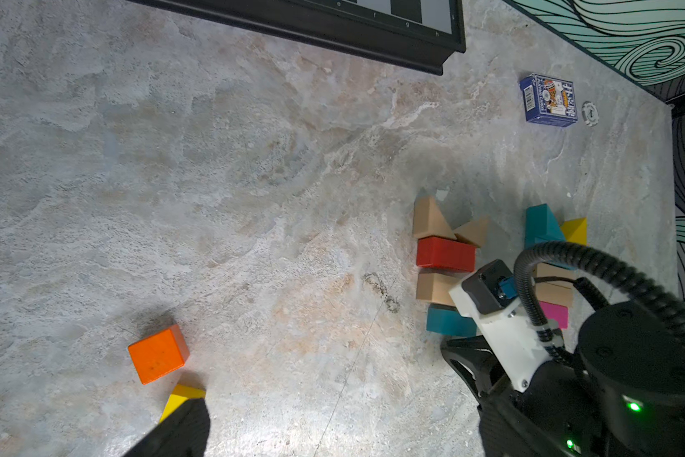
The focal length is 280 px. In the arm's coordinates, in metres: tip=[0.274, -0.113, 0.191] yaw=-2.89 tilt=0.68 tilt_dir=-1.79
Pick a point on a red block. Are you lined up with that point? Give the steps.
Red block: pixel (445, 254)
Spot straight below the gripper: (275, 333)
Error right in the picture ≈ 0.178 m
Error up in the picture ≈ 0.074 m
Picture right, in the arm's axes = (cos(yaw), sin(yaw)) = (cos(-2.89), sin(-2.89)) = (-0.969, -0.249)
Picture up, in the arm's axes = (-sin(yaw), cos(yaw)) = (0.249, -0.969)
Move = error right × picture right + error up × picture up = 0.178 × (-0.969, -0.249) + 0.074 × (0.249, -0.969) = (-0.154, -0.116) m
Goal = tip + move = (0.274, -0.113) + (-0.154, -0.116) = (0.120, -0.229) m
Distance to move = √((-0.154)² + (-0.116)²) = 0.193 m
Lined up (within 0.02 m)? 0.193 ≥ 0.02, so no
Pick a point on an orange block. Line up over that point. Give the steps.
Orange block: pixel (158, 354)
Spot straight below the gripper: (275, 333)
Error right in the picture ≈ -0.088 m
Error up in the picture ≈ -0.005 m
Picture right, in the arm's axes = (cos(yaw), sin(yaw)) = (cos(-2.89), sin(-2.89)) = (-0.969, -0.249)
Picture up, in the arm's axes = (-sin(yaw), cos(yaw)) = (0.249, -0.969)
Move = error right × picture right + error up × picture up = -0.088 × (-0.969, -0.249) + (-0.005) × (0.249, -0.969) = (0.084, 0.027) m
Goal = tip + move = (0.274, -0.113) + (0.084, 0.027) = (0.358, -0.086) m
Distance to move = √(0.084² + 0.027²) = 0.088 m
Already lined up (within 0.02 m)? 0.088 ≥ 0.02, so no
